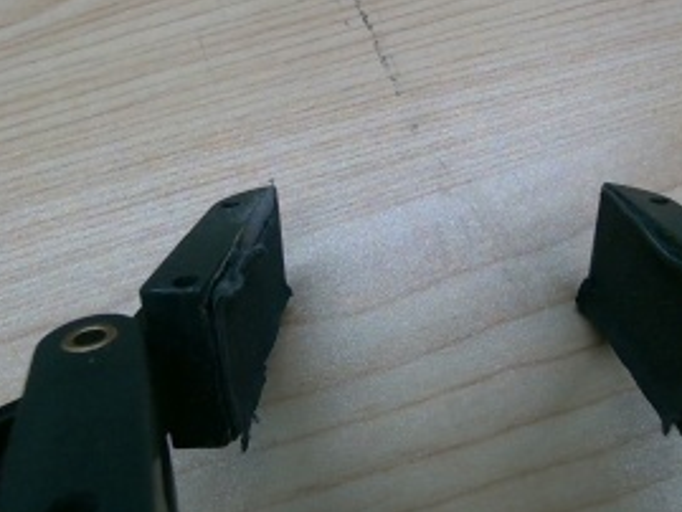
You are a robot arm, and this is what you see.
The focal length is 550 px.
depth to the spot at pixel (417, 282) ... 10.7 cm.
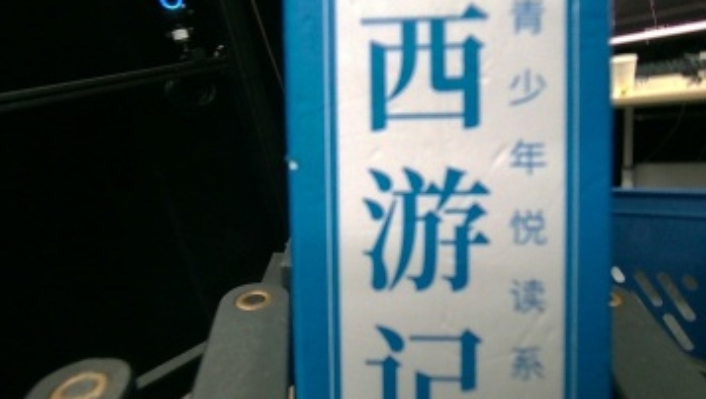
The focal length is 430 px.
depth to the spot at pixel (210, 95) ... 152.4 cm.
